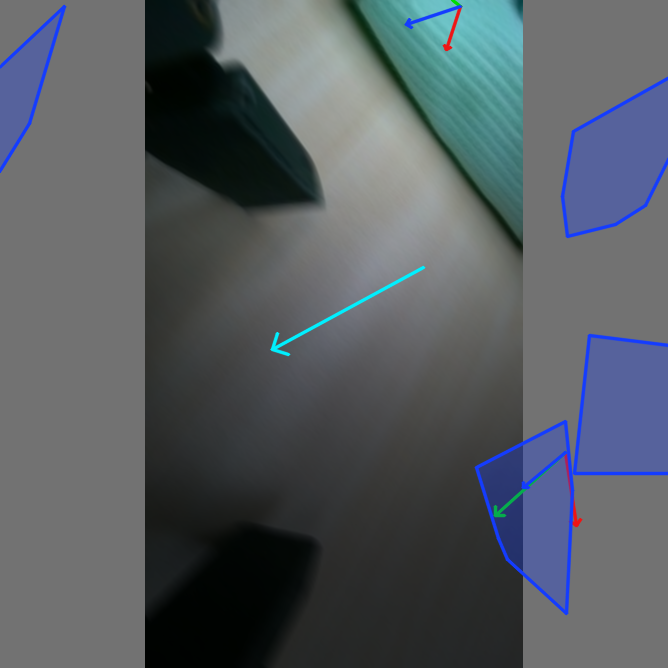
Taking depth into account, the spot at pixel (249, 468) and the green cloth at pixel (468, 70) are 0.14 metres apart.
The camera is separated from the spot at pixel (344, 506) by 0.11 metres.
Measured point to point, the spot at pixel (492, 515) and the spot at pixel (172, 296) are 0.15 metres apart.
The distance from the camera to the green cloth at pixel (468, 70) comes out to 0.11 metres.
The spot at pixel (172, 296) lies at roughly 0.09 metres from the camera.
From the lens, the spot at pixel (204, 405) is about 0.09 metres away.
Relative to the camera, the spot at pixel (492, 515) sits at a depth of 0.15 metres.
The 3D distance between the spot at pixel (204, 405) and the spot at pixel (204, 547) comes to 0.04 metres.
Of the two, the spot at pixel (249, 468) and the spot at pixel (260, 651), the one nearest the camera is the spot at pixel (260, 651).
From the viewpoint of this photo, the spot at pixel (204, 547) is 0.09 metres away.
